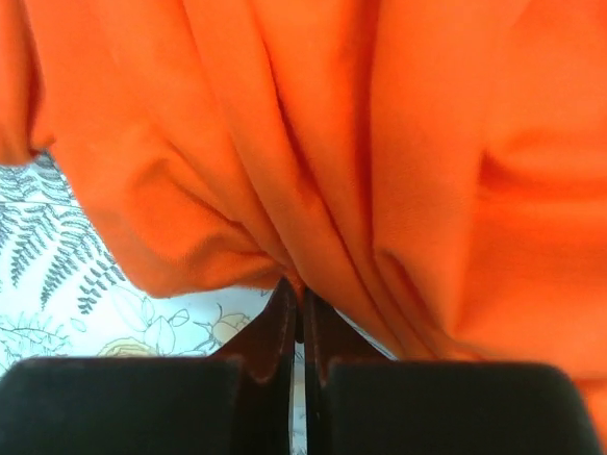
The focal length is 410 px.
viewer distance to pixel (x=559, y=187) = 10.8 centimeters
deeper of pixel (x=149, y=302) and pixel (x=420, y=156) = pixel (x=149, y=302)
pixel (x=571, y=109) depth value = 11.0 centimeters
range pixel (x=236, y=264) to pixel (x=74, y=172) = 6.1 centimeters
distance from camera to pixel (x=66, y=7) = 12.4 centimeters
direct distance pixel (x=66, y=7)–pixel (x=420, y=156) = 11.5 centimeters
